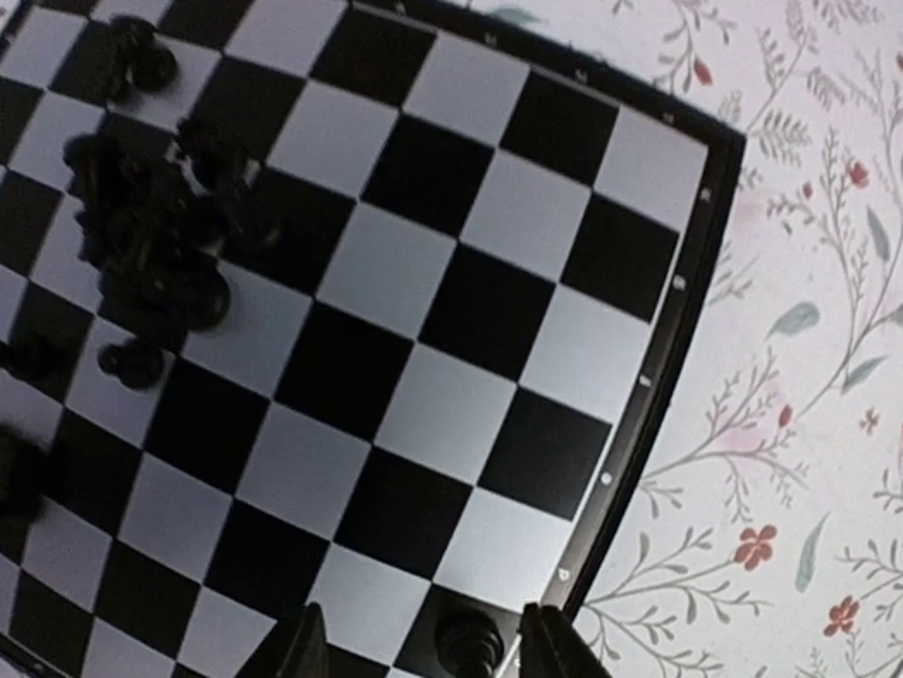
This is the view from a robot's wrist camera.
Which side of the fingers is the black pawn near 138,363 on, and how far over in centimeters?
left: 8.3 cm
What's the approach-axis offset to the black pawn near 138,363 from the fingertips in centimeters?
about 7.7 cm
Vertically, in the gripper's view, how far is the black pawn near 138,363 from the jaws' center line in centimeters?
up: 1.1 cm
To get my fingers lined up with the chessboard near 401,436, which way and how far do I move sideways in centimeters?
left: 0.6 cm
